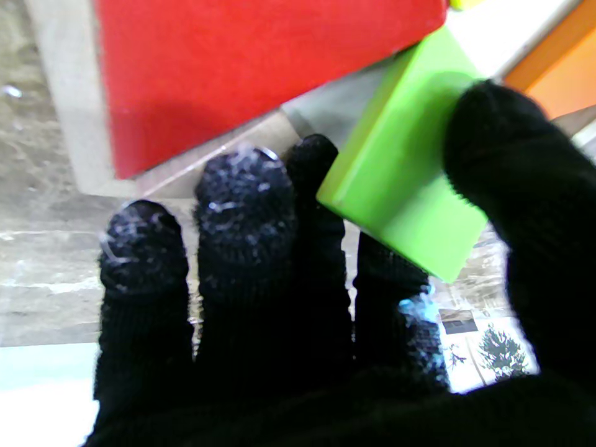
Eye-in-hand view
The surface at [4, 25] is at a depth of 7 centimetres.
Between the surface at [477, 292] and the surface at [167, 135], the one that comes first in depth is the surface at [167, 135].
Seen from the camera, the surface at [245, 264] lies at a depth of 8 centimetres.
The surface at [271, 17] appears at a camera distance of 7 centimetres.
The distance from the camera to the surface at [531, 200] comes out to 6 centimetres.
